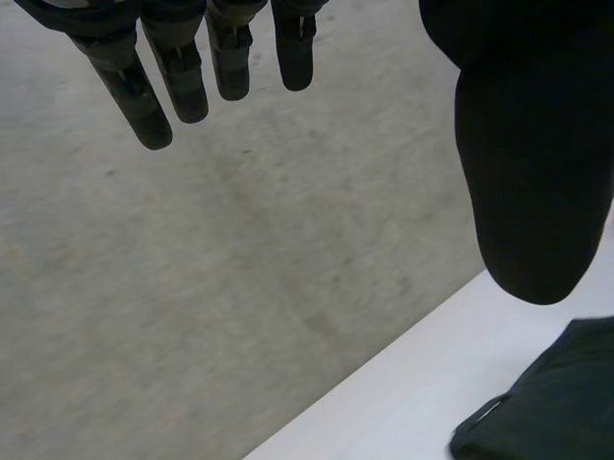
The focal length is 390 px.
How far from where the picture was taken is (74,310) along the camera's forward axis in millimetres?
558

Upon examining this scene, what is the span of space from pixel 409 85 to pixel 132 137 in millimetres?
548

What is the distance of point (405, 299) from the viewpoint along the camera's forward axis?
28.38 inches

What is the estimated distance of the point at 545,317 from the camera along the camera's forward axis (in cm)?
48.2

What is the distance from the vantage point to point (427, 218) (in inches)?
30.06

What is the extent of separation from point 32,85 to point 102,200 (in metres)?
0.20

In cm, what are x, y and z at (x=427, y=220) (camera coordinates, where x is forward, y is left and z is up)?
(76.3, -23.8, 1.8)

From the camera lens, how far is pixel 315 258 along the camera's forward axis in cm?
68.1

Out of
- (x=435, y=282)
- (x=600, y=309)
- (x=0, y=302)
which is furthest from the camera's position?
(x=435, y=282)

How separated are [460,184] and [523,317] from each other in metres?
0.36

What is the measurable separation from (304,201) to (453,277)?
334 mm

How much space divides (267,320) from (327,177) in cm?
27.8

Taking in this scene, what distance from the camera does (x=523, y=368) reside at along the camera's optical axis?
1.352 feet

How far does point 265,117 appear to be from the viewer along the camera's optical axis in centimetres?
69.5

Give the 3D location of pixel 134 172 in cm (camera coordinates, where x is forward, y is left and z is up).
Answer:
(61.3, 27.4, 9.2)

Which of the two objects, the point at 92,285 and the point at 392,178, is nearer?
the point at 92,285

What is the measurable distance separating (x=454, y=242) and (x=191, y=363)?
539mm

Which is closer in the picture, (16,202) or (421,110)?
(16,202)

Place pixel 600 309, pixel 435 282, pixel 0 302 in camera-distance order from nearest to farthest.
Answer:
pixel 600 309, pixel 0 302, pixel 435 282

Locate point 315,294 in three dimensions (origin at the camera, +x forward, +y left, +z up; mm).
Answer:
(671, -15, -112)

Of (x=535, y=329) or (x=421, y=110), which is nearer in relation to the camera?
(x=535, y=329)

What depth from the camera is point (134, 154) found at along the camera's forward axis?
24.32 inches

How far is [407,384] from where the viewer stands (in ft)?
1.70
